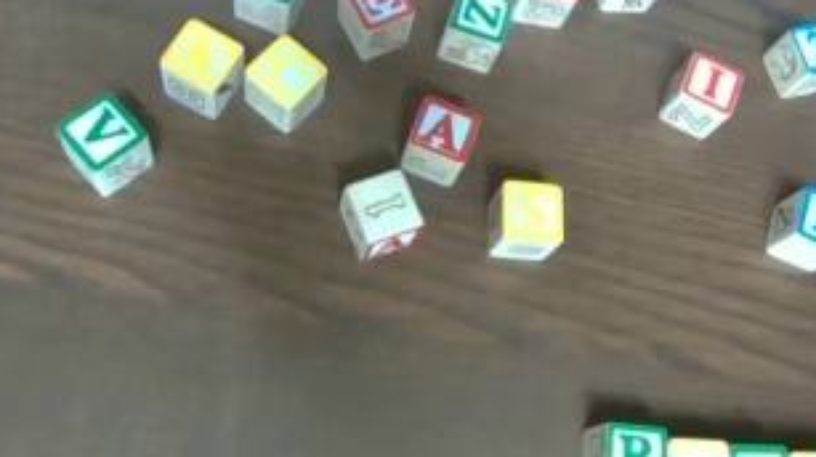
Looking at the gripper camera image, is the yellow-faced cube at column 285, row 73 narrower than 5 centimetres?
yes
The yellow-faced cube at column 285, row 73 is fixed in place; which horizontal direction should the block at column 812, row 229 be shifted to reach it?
left
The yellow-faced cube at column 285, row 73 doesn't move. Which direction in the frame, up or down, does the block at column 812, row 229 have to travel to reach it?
up
